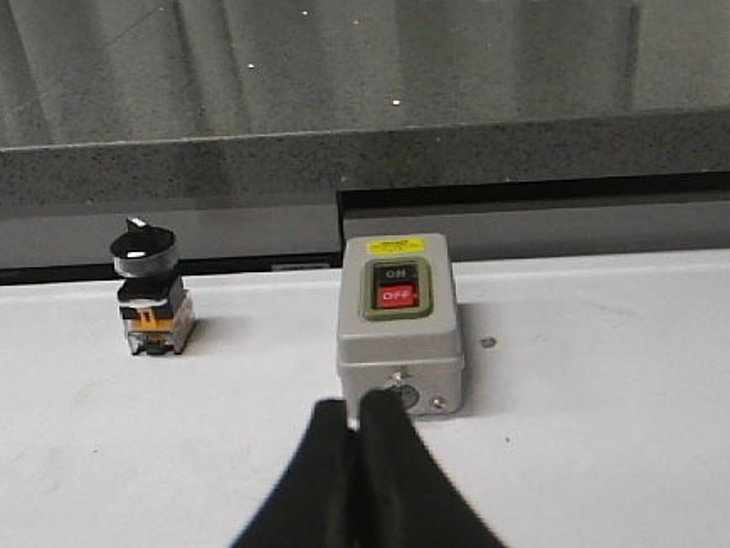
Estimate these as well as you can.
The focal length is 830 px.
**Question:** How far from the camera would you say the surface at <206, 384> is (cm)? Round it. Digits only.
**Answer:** 44

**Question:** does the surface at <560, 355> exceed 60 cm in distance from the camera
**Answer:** no

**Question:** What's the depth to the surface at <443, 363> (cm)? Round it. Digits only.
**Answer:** 38

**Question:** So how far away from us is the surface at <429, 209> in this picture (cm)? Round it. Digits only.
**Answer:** 52

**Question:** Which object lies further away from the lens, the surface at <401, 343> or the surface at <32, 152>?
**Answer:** surface at <32, 152>

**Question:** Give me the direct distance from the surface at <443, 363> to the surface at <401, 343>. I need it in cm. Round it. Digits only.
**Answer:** 2

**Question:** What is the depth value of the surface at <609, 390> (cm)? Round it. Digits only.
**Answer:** 41

